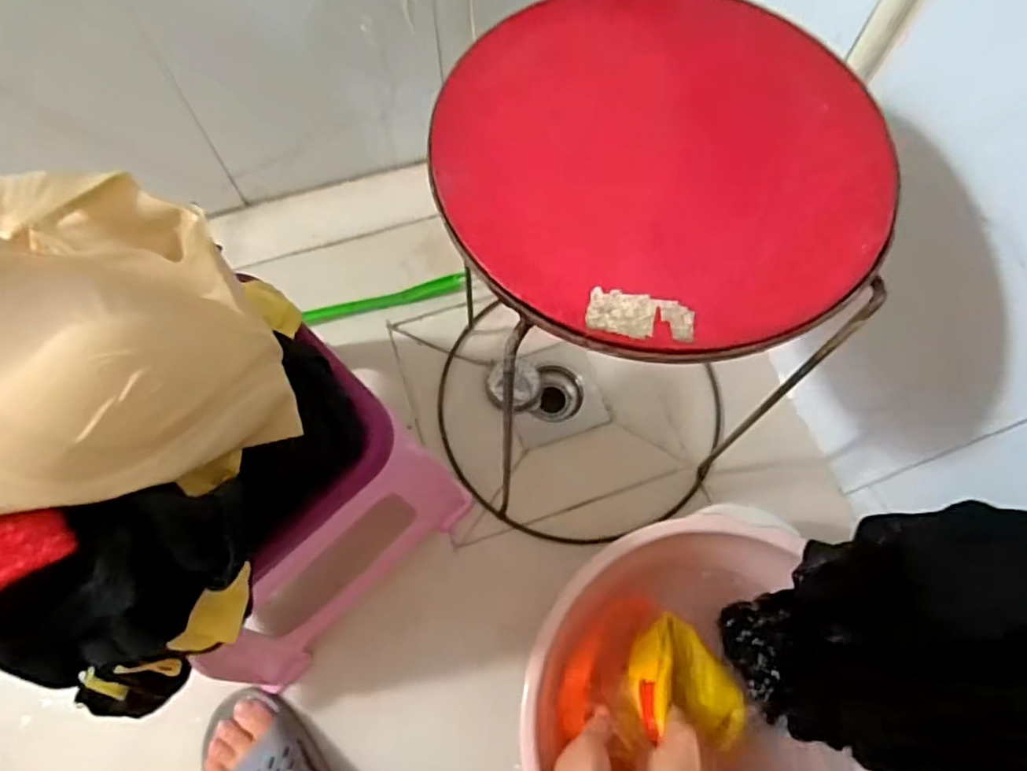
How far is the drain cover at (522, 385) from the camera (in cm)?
80.4
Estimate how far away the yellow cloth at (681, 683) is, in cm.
60.1
